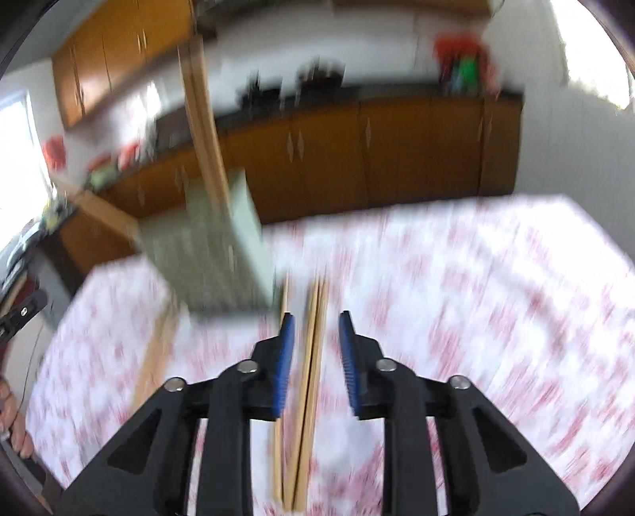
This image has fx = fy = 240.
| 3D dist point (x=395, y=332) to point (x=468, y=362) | 8 cm |
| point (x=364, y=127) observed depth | 120 cm |
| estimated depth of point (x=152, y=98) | 141 cm |
